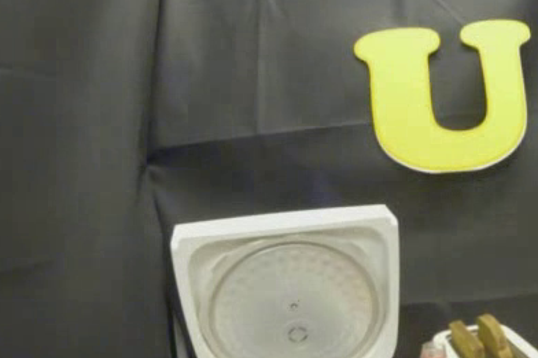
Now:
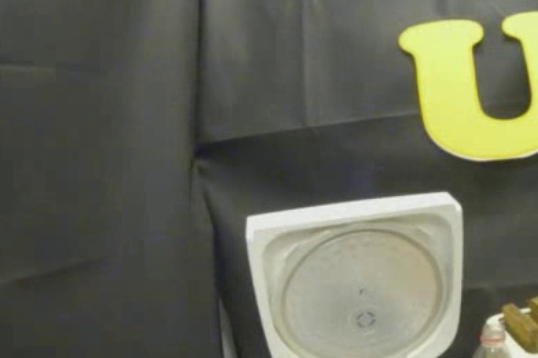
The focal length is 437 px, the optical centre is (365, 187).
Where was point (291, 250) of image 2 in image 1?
[218, 260]
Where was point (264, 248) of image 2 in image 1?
[189, 258]
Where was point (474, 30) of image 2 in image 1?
[431, 39]
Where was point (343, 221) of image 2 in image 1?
[270, 233]
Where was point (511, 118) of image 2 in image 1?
[465, 129]
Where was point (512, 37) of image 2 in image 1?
[470, 46]
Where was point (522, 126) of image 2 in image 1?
[476, 138]
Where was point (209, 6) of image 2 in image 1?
[170, 9]
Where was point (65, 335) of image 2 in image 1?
[12, 338]
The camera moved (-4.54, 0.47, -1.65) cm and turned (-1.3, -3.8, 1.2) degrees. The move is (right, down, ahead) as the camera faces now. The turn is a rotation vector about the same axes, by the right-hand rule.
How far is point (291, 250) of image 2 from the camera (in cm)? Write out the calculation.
Match in image 1: (218, 260)
Lens distortion: too large to triangulate
Depth ≈ 48.2 cm
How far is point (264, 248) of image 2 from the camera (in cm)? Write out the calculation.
Match in image 1: (189, 258)
Lens distortion: too large to triangulate
Depth ≈ 46.9 cm
